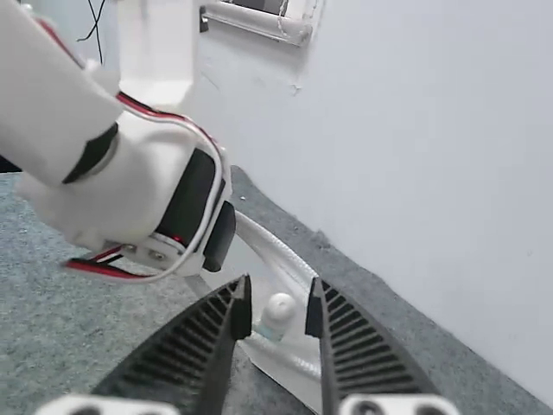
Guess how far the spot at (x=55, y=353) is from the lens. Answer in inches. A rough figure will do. 12
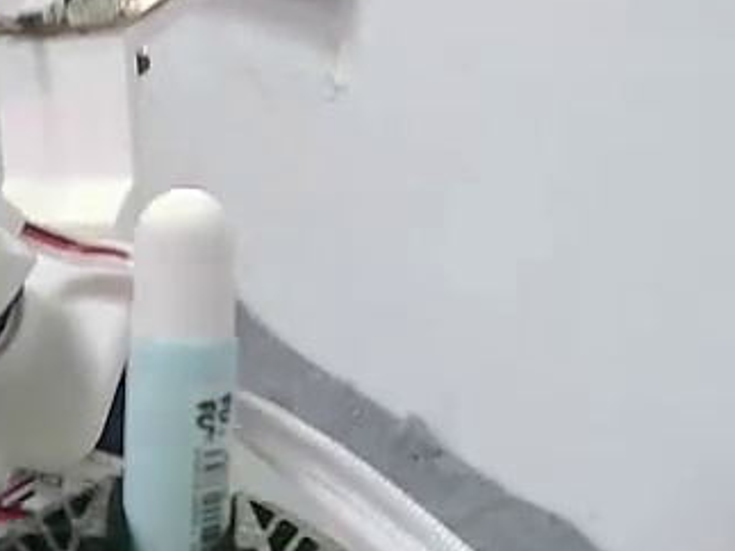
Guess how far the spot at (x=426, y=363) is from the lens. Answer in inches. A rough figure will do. 29
